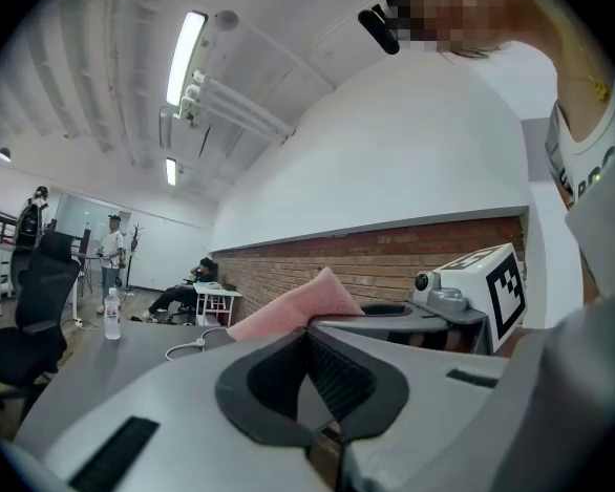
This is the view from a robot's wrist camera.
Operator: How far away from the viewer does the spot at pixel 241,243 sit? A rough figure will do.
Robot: The spot at pixel 241,243 sits about 222cm away.
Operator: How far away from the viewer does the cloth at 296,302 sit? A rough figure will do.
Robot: The cloth at 296,302 sits about 12cm away.
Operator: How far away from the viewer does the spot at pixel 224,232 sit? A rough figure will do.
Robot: The spot at pixel 224,232 sits about 327cm away.
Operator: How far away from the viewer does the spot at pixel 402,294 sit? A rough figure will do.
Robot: The spot at pixel 402,294 sits about 73cm away.
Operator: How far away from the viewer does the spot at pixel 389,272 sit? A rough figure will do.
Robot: The spot at pixel 389,272 sits about 81cm away.
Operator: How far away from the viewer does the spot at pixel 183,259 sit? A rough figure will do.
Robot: The spot at pixel 183,259 sits about 410cm away.
